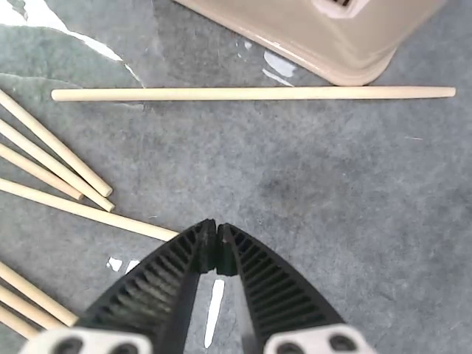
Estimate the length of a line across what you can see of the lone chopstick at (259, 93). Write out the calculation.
Actual size ≈ 19.9 cm
Edges: (51, 95), (455, 92)
Size in pixels = √((455 - 51)² + (95 - 92)²) = 404 px
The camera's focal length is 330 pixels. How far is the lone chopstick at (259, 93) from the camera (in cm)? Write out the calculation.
Depth = focal length × actual size / size in pixels = 330 × 19.9 / 404 = 16.3 cm
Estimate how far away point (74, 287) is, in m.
0.177
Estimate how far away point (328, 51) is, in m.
0.145
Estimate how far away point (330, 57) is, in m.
0.150
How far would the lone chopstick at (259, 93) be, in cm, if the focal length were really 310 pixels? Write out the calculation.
Depth = focal length × actual size / size in pixels = 310 × 19.9 / 404 = 15.3 cm
